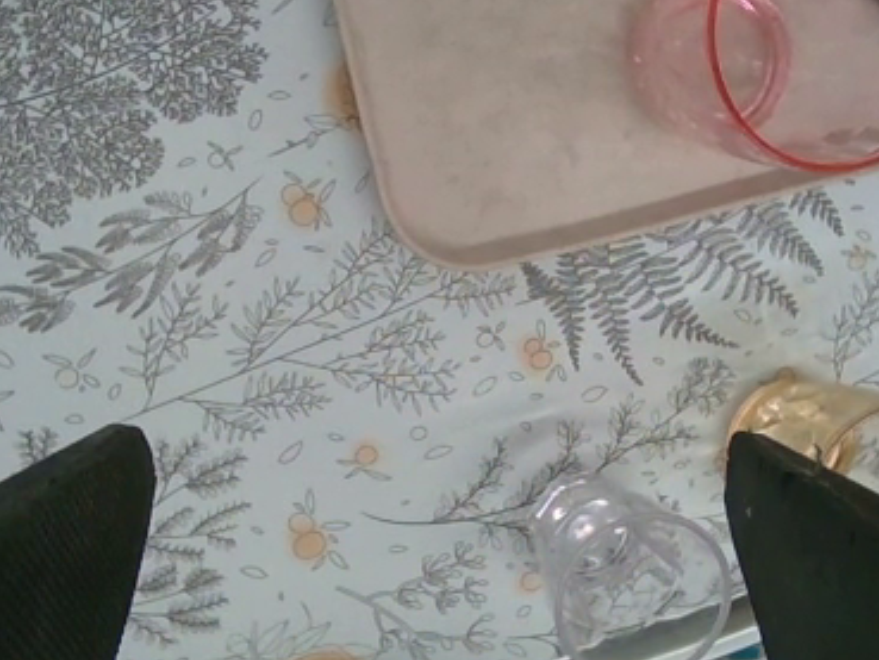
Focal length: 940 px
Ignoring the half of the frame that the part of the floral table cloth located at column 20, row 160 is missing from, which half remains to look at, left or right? left
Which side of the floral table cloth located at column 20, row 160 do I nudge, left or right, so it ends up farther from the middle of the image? right
